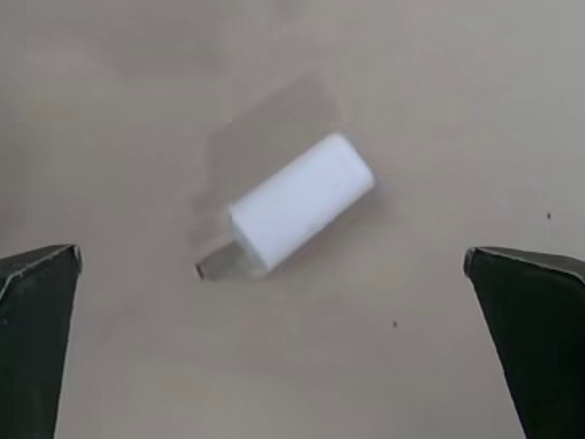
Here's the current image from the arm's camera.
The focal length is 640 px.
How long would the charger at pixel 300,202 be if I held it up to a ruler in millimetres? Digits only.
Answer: 66
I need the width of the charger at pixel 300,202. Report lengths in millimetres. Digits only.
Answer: 22
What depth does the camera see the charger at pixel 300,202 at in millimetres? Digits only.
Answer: 193
